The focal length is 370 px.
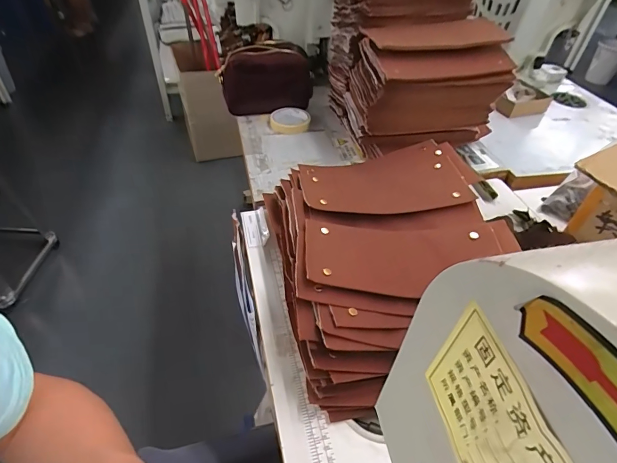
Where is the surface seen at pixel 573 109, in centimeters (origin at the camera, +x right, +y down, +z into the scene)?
(67.1, -30.9, 94.7)

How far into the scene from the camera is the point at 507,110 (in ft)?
2.841

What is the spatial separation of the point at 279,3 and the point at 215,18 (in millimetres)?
1477

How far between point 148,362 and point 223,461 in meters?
1.083

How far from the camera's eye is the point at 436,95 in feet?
2.136

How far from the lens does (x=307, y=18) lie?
0.860 metres

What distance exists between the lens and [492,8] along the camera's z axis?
933 mm

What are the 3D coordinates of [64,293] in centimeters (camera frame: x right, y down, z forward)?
(-91.0, 23.1, 139.9)

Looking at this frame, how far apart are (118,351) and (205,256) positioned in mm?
482

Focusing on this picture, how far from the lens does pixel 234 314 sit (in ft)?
5.077

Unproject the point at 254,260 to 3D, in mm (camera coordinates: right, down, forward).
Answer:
(-83, 45, 572)

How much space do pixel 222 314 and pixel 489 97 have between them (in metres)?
1.241

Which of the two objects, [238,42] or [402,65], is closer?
[402,65]

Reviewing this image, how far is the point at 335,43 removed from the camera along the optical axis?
765 millimetres

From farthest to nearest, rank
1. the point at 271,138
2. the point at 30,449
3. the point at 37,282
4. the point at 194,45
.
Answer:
the point at 194,45
the point at 37,282
the point at 271,138
the point at 30,449

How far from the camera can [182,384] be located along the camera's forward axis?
1.488 metres

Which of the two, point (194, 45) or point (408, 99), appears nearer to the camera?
point (408, 99)

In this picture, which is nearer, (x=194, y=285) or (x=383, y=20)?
(x=383, y=20)

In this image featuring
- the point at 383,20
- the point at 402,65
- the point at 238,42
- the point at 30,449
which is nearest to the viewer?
the point at 30,449

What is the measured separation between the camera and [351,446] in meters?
0.392

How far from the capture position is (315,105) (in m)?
0.876

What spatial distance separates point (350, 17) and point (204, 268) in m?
1.154

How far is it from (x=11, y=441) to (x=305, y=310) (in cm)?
28.0
